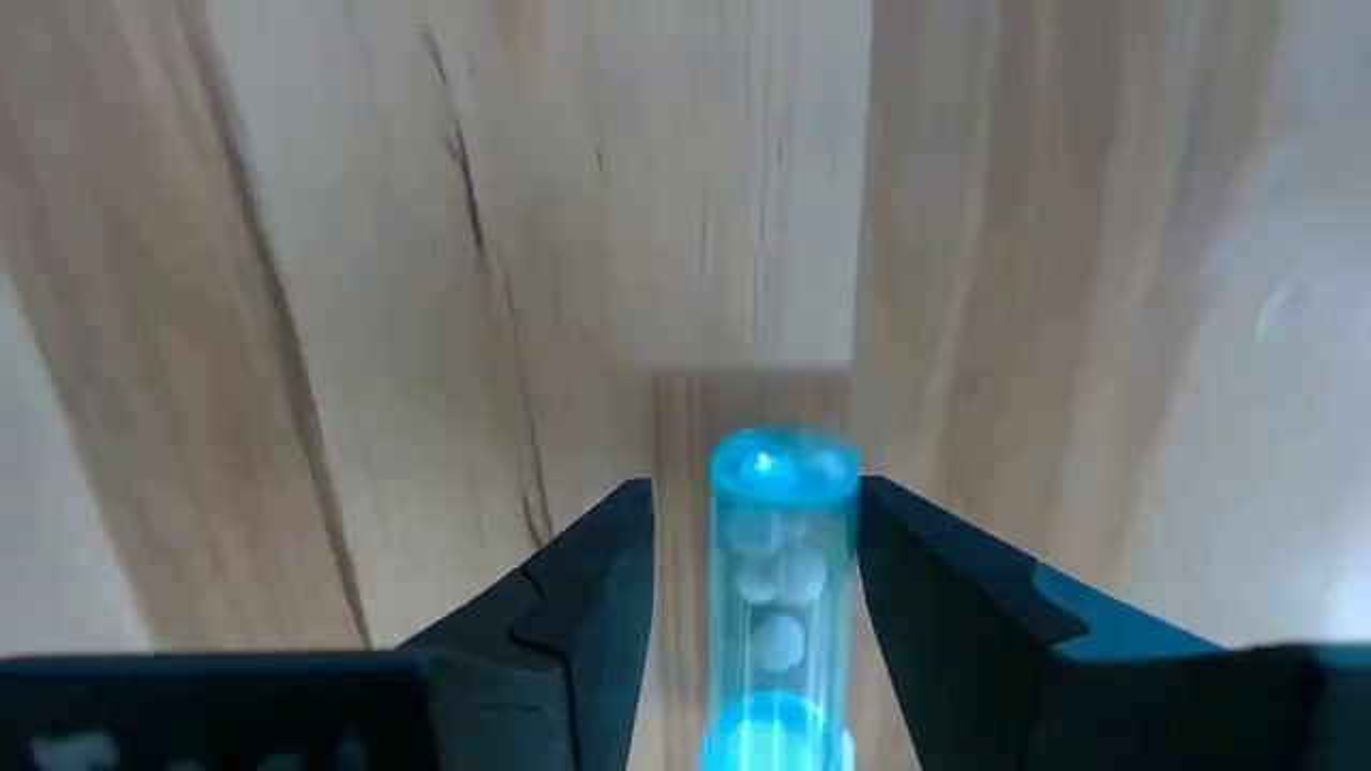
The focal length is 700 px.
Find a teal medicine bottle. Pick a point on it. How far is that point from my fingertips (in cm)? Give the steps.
Where the fingertips would meet: at (766, 505), depth ~ 10.9 cm
Teal medicine bottle: at (782, 592), depth ~ 11.3 cm
Ahead = object depth - fingertip depth = 11.3 - 10.9 = 0.4 cm
Right of the fingertips ~ 0.3 cm
Down from the fingertips ~ 1.5 cm
Total distance = sqrt(ahead**2 + right**2 + down**2) = sqrt(0.4**2 + 0.3**2 + 1.5**2) = 1.6 cm
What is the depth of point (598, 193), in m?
0.10
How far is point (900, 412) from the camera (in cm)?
11.3
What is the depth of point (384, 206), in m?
0.10
